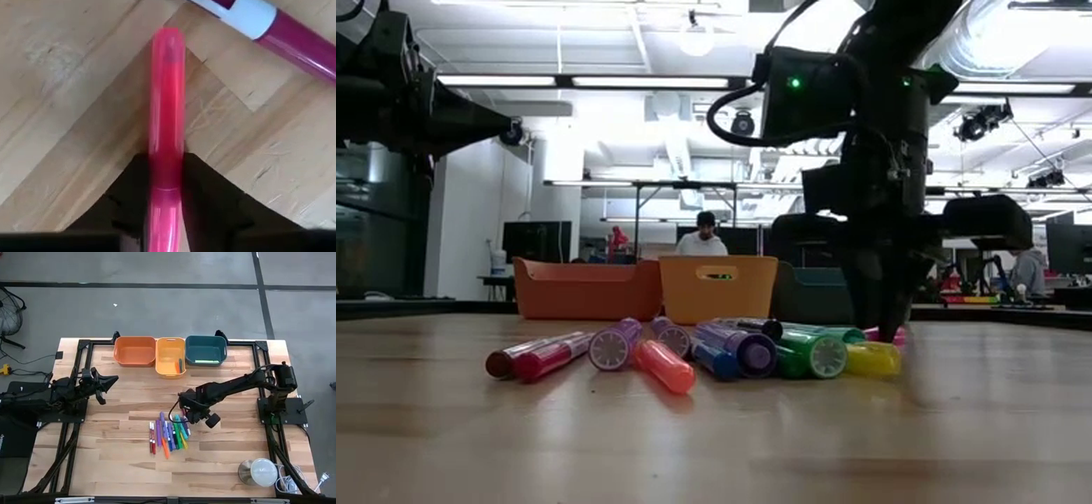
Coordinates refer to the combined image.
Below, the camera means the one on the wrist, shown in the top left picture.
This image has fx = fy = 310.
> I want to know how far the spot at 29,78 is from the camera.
0.096 m.
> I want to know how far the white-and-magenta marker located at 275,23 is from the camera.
0.094 m.
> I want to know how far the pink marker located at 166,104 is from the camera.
0.099 m.
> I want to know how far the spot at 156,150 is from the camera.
0.103 m.
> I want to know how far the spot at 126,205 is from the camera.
0.069 m.
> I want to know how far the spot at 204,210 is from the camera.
0.078 m.
